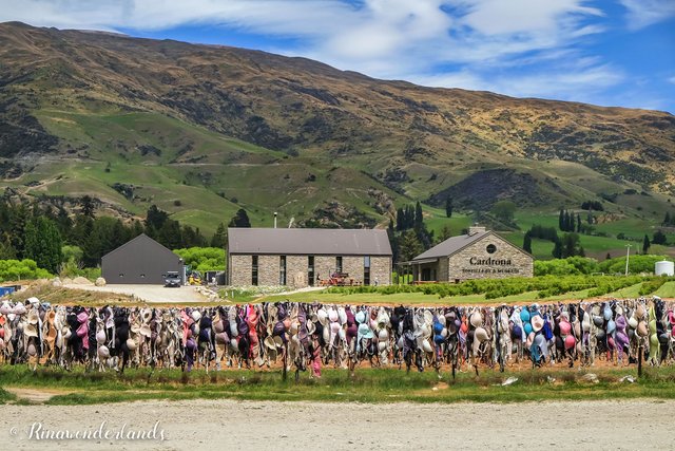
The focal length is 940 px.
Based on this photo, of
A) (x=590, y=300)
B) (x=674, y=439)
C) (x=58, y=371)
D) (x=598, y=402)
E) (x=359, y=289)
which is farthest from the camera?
(x=359, y=289)

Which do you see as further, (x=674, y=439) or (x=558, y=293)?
(x=558, y=293)

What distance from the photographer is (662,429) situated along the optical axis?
2052 cm

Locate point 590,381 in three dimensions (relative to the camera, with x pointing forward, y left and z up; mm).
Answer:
(27062, -7294, -4508)

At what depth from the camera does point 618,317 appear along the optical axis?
29203 mm

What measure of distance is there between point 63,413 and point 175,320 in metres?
7.16

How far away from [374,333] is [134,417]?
939 centimetres

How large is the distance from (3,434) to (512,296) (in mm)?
34174

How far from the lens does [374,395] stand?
25297 millimetres

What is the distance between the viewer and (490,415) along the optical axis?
22578 mm

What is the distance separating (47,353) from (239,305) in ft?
20.0

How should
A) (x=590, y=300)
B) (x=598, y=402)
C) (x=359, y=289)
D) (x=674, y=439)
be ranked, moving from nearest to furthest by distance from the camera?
(x=674, y=439), (x=598, y=402), (x=590, y=300), (x=359, y=289)

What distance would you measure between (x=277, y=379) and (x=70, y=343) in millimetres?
6579

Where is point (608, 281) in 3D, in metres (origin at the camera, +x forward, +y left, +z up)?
(50.81, -14.67, -3.03)

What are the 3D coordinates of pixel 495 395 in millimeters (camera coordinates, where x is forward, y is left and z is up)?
(25094, -4222, -4547)

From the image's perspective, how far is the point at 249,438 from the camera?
19.7 meters

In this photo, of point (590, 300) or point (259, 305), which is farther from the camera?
point (590, 300)

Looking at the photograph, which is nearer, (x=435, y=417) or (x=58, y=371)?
(x=435, y=417)

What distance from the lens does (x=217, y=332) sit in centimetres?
2853

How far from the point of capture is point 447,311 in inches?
1139

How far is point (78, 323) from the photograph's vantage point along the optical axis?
28703mm

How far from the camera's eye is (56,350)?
1139 inches

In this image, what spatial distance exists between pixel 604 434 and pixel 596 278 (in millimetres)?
37664
